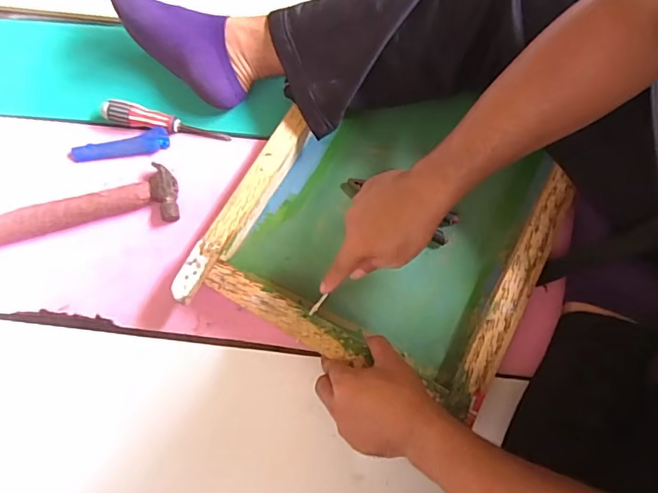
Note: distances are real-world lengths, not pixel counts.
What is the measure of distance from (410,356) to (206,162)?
0.37m

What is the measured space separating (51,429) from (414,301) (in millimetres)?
448

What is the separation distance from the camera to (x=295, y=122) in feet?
2.00

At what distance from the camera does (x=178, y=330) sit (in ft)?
1.96

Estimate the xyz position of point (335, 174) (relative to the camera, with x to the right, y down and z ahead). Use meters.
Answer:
(0.010, -0.098, 0.621)

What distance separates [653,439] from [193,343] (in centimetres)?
49.1

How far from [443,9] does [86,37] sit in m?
0.53

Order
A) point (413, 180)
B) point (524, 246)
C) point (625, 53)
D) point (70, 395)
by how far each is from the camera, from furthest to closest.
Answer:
point (70, 395) > point (524, 246) > point (413, 180) > point (625, 53)

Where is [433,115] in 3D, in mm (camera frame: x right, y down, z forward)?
(138, -173, 599)

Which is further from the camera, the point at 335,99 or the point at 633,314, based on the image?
the point at 335,99

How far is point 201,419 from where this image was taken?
57.8 centimetres

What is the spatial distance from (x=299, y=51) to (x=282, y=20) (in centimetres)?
5.6

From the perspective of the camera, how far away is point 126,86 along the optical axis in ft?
2.23

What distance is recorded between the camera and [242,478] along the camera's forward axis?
55.6cm

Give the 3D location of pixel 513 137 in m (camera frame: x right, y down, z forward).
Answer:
(0.161, -0.095, 0.392)

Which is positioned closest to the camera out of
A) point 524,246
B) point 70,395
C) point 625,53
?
point 625,53

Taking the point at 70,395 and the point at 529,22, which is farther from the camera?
the point at 70,395

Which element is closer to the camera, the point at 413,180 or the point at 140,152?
the point at 413,180

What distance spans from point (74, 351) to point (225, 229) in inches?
9.15

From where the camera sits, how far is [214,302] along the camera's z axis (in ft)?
1.99

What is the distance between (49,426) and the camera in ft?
1.94

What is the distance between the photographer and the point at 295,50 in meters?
0.59

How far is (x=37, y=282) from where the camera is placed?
627 mm
